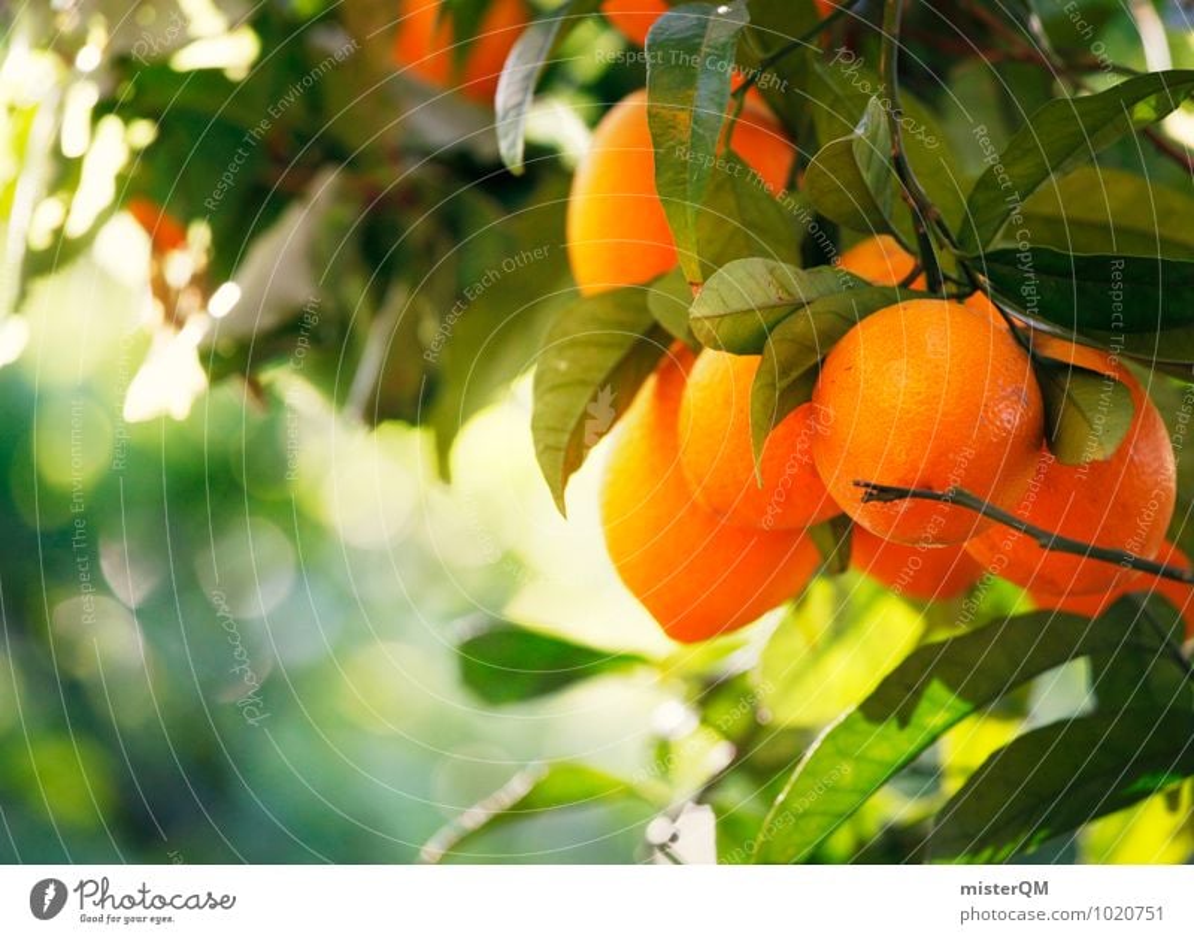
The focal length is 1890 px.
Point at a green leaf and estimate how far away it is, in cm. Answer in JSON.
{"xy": [920, 717], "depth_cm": 59.3}
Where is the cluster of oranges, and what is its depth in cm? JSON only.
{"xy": [849, 433], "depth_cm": 48.8}
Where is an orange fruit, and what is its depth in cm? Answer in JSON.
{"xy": [685, 532], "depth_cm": 54.0}
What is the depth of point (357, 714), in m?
0.68
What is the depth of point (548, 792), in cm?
65.6
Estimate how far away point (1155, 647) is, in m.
0.63
